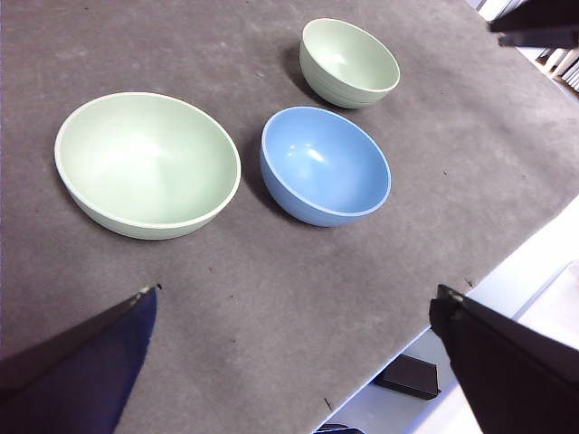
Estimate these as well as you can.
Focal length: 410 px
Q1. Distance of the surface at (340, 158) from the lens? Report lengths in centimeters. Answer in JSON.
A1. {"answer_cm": 45.8}

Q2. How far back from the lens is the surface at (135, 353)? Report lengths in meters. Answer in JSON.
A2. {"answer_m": 0.089}

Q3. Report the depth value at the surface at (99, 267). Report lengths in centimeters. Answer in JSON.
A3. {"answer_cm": 31.5}

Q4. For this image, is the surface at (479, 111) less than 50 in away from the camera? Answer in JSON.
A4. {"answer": true}

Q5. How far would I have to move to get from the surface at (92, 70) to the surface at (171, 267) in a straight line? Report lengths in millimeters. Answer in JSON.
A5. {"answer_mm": 237}

